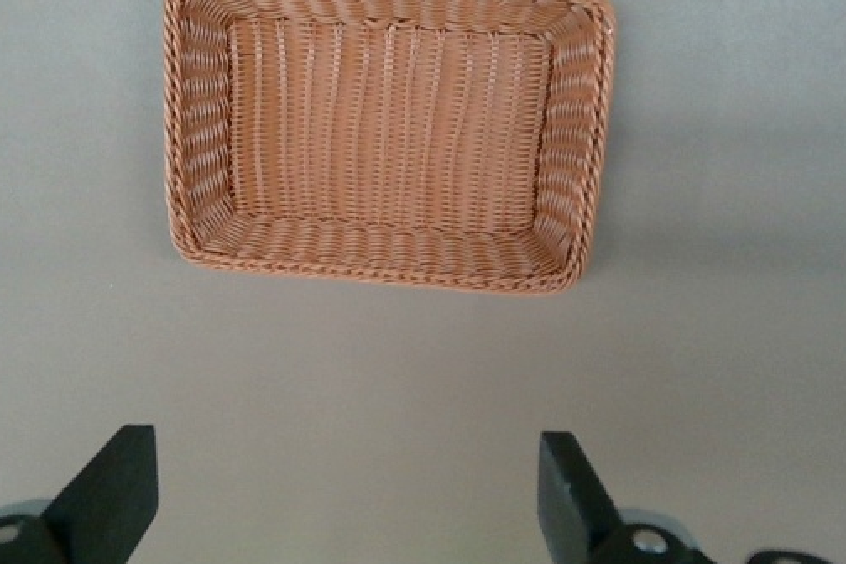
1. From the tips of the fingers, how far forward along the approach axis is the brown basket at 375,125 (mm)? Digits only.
415
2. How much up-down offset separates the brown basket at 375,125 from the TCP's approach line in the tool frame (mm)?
up 109
